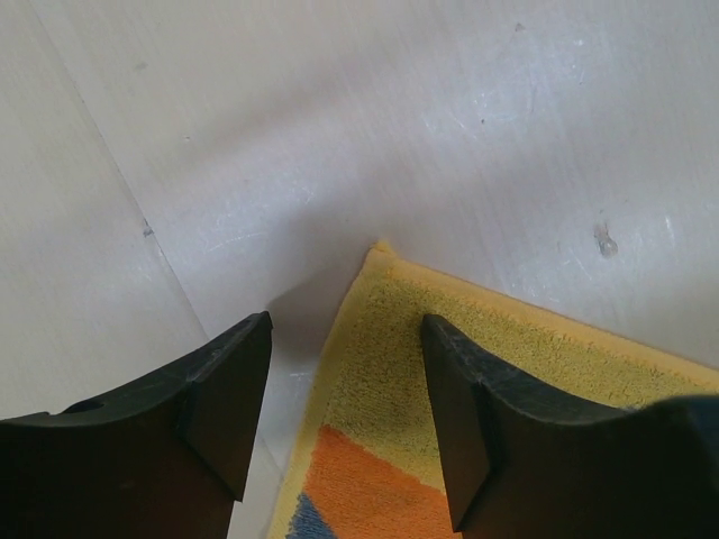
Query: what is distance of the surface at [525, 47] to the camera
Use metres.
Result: Around 0.129 metres.
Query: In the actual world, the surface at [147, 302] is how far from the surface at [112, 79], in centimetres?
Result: Around 7.4 centimetres, point to point.
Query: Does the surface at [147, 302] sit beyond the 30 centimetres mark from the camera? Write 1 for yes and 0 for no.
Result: 0
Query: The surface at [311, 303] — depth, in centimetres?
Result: I'd say 15.1 centimetres.
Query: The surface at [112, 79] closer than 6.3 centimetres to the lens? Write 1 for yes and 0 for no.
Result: 0
